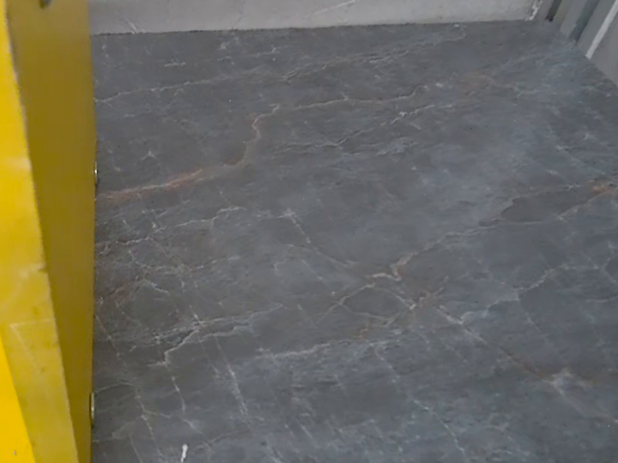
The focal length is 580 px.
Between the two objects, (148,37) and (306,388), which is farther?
(148,37)

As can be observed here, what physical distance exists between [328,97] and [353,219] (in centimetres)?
10.1

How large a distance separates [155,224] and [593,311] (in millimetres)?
179

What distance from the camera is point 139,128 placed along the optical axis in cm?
31.6

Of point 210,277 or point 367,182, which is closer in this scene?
point 210,277

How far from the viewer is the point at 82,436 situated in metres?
0.14

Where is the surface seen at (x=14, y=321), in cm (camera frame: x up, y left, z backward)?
(-1.6, 5.6, -10.0)

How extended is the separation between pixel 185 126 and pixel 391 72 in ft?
0.45

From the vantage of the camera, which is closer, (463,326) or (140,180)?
(463,326)

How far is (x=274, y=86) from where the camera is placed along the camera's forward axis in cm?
36.5

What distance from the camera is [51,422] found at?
124 millimetres

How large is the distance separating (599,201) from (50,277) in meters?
0.29

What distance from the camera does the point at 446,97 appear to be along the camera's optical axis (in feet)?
1.25

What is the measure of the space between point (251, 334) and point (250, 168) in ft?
0.34

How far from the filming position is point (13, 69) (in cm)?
7.1

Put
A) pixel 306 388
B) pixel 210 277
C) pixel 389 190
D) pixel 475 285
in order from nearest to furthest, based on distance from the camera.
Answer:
pixel 306 388 → pixel 210 277 → pixel 475 285 → pixel 389 190

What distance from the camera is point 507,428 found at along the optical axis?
22.3 centimetres

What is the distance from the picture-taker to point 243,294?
0.24 m

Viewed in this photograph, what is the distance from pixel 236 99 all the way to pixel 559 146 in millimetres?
166

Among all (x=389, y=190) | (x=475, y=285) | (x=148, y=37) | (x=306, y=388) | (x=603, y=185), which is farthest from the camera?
(x=148, y=37)

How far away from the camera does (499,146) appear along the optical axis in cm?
35.2

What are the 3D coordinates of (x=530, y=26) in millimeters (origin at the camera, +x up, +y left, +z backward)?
(121, -132, -460)

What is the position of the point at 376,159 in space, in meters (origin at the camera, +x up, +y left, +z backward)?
(0.033, -0.029, -0.328)
